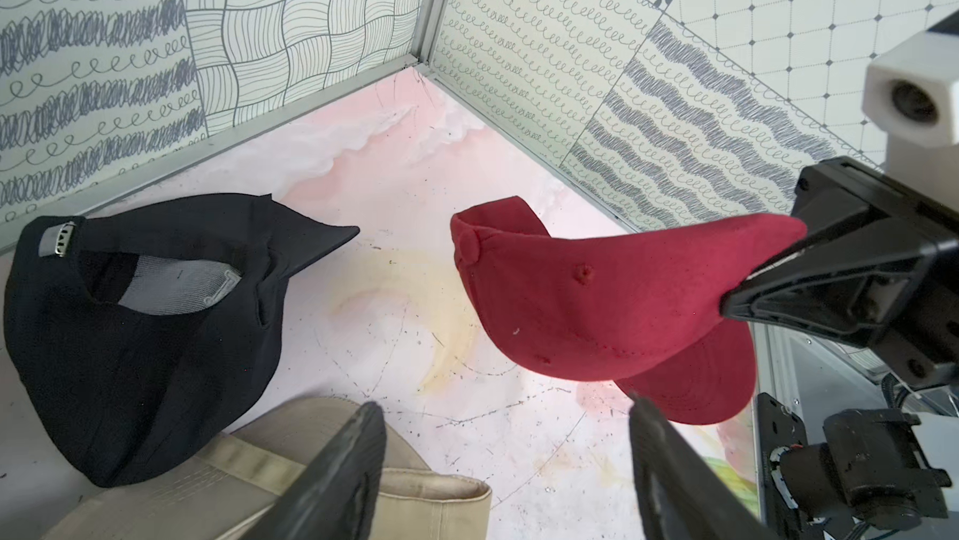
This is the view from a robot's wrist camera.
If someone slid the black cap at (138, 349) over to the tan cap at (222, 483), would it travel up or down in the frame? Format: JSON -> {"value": "down"}
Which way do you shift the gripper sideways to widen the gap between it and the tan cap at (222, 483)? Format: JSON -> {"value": "right"}
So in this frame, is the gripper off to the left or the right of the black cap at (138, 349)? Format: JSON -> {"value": "right"}
